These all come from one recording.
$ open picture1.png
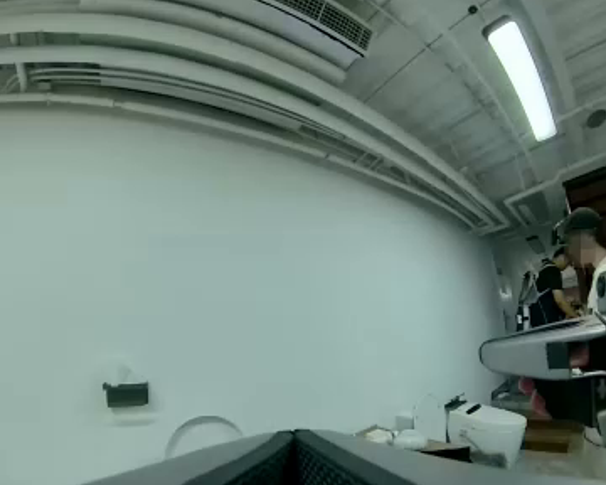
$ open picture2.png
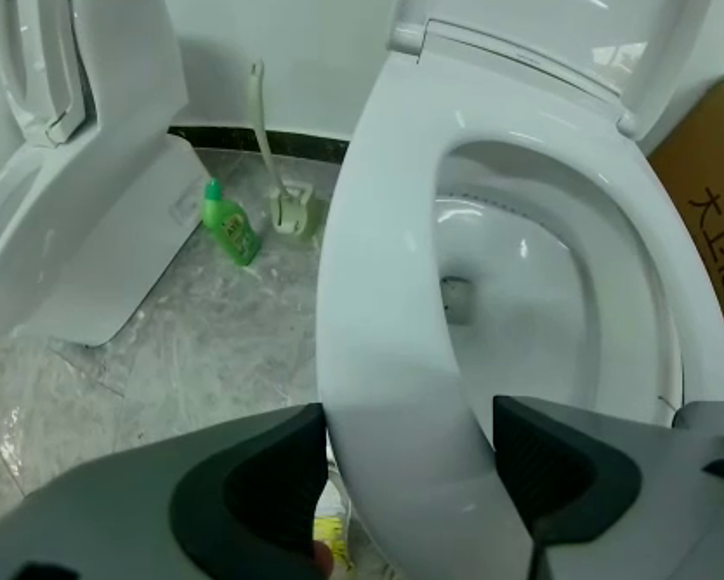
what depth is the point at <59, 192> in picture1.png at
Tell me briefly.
Estimated at 0.9 m.
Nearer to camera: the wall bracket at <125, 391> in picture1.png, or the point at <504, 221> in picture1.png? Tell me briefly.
The wall bracket at <125, 391> in picture1.png sits closer.
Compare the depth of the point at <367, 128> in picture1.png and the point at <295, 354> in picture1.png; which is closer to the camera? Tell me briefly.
The point at <295, 354> in picture1.png, by the look of it.
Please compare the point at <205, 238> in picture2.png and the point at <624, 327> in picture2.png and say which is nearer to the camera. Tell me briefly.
The nearer one is the point at <624, 327> in picture2.png.
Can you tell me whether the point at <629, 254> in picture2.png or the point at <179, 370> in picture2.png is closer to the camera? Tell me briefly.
The point at <629, 254> in picture2.png is the nearer one.
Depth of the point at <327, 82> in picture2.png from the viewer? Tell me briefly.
Somewhere near 0.6 m.
